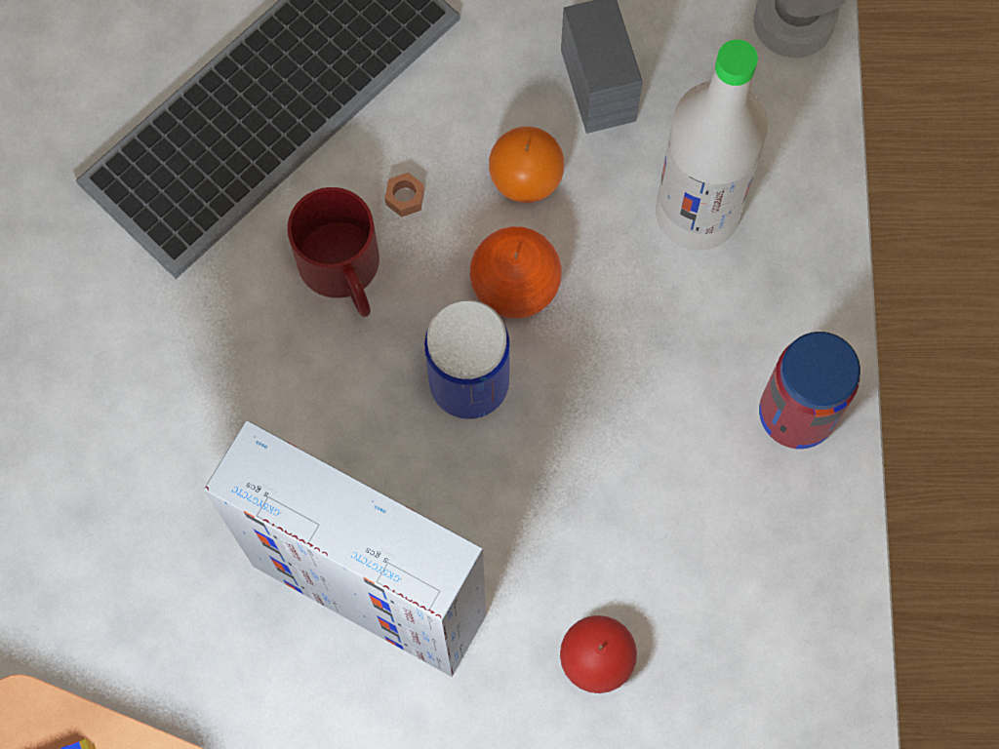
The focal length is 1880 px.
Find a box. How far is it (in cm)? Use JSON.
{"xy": [351, 547], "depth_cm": 131.1}
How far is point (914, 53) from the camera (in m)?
2.684
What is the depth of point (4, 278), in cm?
166.6
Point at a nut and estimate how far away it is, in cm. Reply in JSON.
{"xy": [404, 183], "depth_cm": 168.2}
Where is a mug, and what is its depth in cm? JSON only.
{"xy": [335, 244], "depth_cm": 167.1}
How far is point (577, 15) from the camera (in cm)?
164.9
